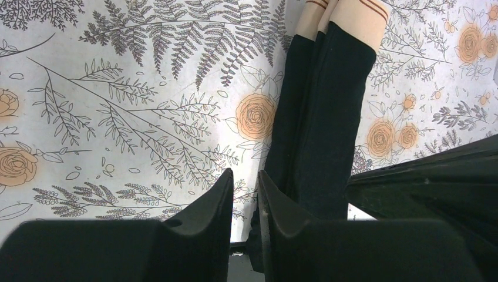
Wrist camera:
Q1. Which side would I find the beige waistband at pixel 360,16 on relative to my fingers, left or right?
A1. right

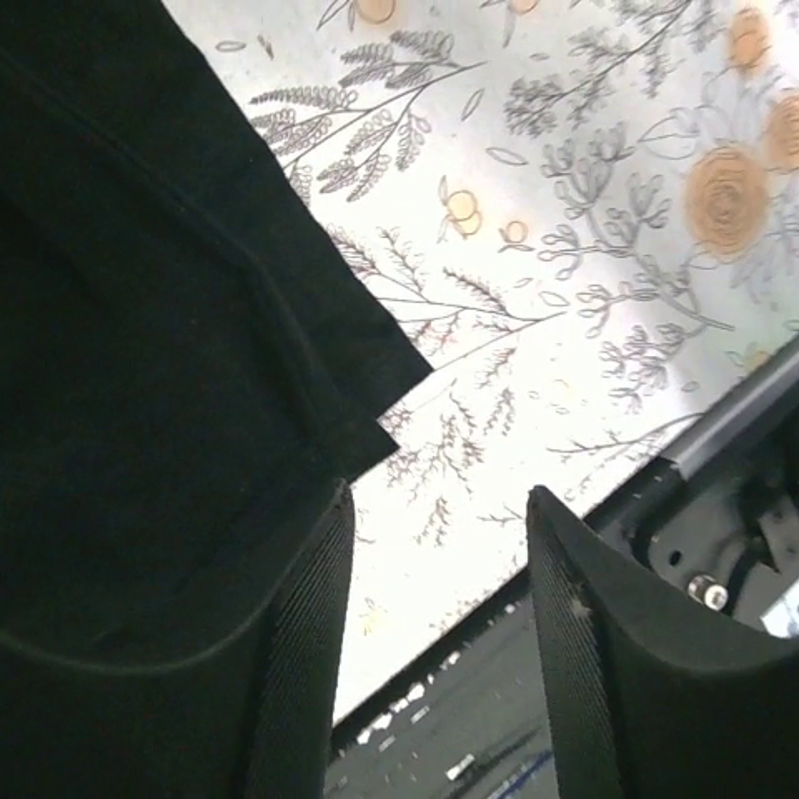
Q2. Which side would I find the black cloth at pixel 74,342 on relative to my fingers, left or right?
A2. left

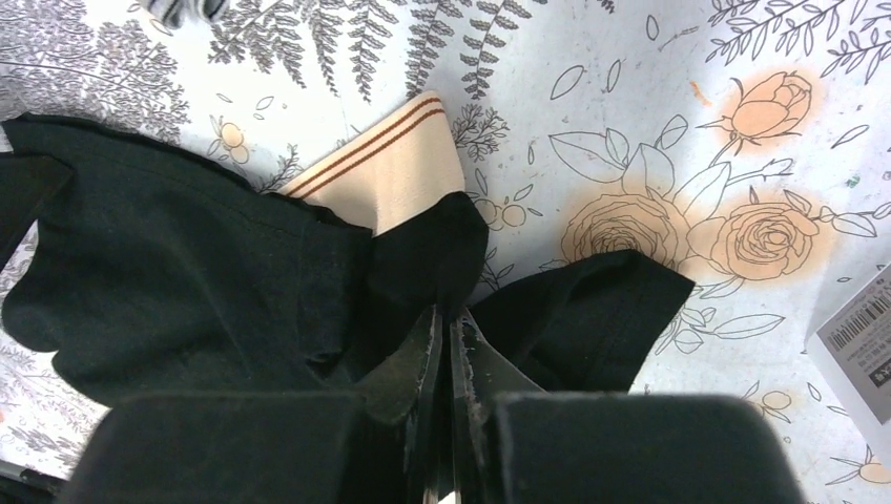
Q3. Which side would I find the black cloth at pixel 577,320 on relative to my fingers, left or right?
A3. right

